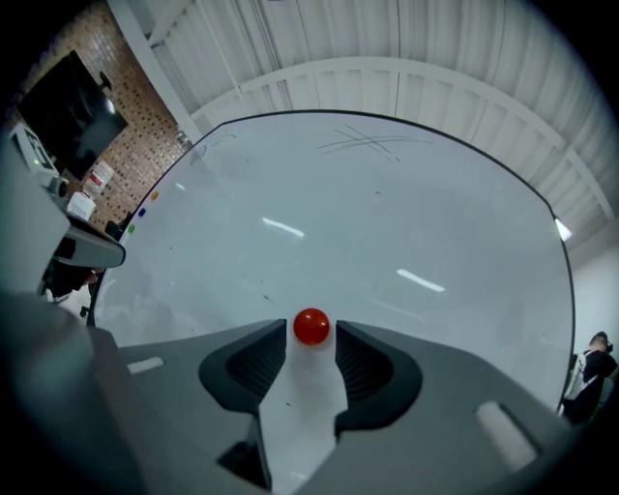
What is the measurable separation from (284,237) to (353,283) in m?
0.083

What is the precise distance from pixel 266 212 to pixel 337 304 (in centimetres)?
13.2

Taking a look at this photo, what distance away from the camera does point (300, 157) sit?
217 millimetres

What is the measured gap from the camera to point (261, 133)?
0.975 ft

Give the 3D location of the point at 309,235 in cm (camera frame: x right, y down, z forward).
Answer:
(0.0, -1.2, 15.0)

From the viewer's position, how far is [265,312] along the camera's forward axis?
0.123 metres

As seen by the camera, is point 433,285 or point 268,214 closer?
point 433,285

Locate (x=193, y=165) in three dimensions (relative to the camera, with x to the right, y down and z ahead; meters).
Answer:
(-0.312, -0.217, 0.300)

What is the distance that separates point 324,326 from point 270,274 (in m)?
0.069

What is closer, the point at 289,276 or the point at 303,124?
the point at 289,276

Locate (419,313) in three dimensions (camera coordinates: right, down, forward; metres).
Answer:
(0.092, 0.057, 0.101)

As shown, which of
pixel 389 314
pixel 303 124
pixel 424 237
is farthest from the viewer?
pixel 303 124

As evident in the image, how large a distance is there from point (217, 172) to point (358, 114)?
14.17 inches

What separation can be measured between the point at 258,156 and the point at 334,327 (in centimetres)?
29.7

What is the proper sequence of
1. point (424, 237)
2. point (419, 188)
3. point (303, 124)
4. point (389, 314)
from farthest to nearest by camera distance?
point (303, 124)
point (419, 188)
point (424, 237)
point (389, 314)

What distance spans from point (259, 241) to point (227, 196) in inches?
4.40

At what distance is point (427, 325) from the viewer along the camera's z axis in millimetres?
95

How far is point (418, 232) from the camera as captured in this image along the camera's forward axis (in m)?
0.132

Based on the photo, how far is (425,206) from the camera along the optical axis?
144 mm

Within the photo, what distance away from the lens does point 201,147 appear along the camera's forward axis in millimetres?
360

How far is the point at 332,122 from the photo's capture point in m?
0.271

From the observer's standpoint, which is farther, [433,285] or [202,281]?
[202,281]

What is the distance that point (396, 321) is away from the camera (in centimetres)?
10.2
